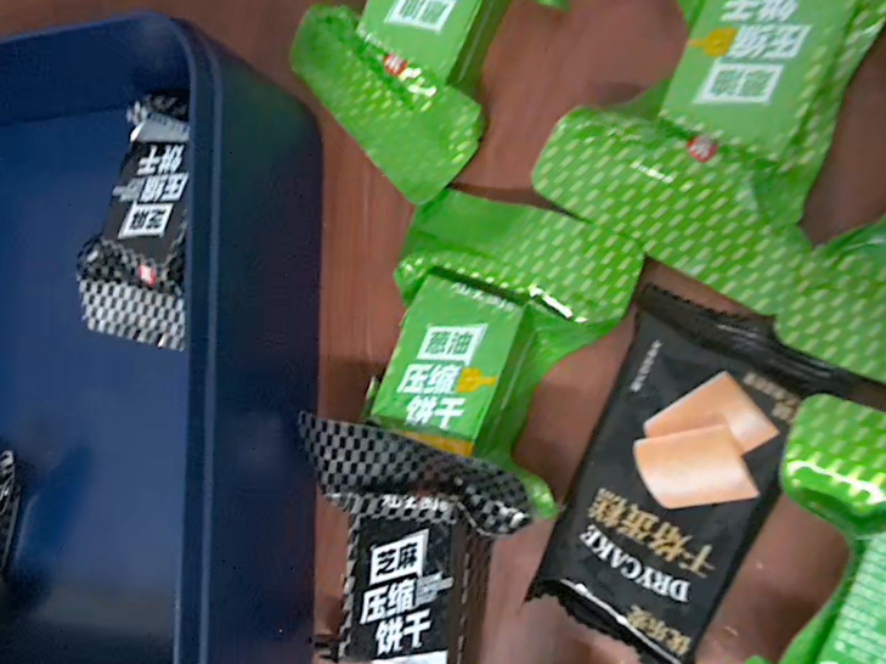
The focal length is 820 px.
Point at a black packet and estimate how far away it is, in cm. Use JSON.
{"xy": [637, 569], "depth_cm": 19.5}
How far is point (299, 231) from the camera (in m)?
0.235
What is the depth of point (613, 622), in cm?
19.5
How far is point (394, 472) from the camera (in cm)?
22.1
